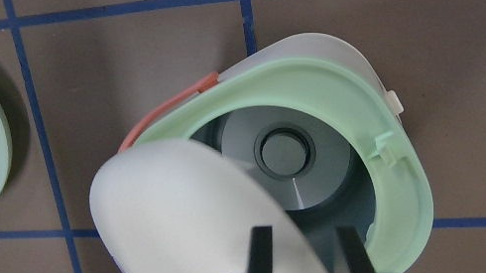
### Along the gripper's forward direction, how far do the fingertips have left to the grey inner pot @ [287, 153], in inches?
8.7 inches.

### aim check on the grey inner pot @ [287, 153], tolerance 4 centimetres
Yes.

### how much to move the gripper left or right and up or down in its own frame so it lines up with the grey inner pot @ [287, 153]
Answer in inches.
Right: 0.1 inches and down: 0.8 inches.

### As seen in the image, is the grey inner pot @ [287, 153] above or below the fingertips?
Above.

